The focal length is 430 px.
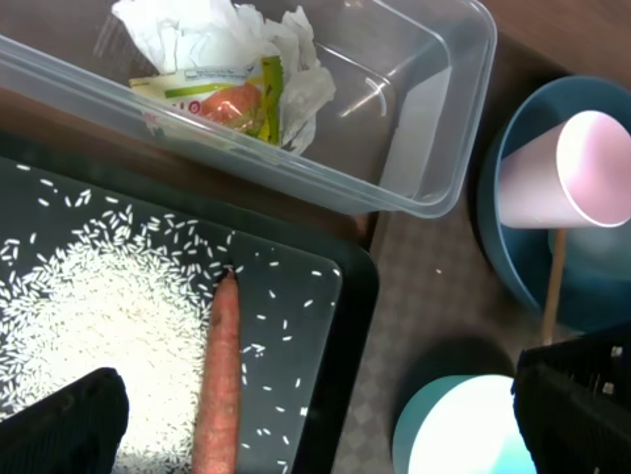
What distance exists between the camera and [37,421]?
0.069 meters

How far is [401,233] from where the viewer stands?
0.323 m

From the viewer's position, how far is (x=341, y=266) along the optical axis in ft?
0.991

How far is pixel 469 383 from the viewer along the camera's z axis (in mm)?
278

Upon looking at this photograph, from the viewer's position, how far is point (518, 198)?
1.001 ft

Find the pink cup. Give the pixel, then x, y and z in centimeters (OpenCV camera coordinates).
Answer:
(571, 171), at (16.4, -4.2, 27.1)

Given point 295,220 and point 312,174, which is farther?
point 295,220

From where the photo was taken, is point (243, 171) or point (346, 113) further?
point (346, 113)

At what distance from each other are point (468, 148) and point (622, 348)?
0.133 metres

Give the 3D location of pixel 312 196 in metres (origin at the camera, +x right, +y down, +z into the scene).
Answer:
(-0.002, -0.026, 0.281)

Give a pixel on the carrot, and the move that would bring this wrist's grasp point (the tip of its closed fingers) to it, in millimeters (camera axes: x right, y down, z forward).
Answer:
[216, 382], offset (-59, 53, 160)

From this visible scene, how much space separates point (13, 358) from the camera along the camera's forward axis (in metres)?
0.242

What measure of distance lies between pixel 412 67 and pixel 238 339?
0.731ft

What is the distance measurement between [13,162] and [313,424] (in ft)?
0.812

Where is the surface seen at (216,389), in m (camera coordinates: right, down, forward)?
(-0.059, 0.091, 0.255)

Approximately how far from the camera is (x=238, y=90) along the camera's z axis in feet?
0.789

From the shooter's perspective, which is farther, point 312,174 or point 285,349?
point 285,349

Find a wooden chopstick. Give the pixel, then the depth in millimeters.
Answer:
(554,285), 300 millimeters

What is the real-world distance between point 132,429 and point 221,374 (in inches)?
2.52

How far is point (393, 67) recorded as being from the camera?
0.316 meters
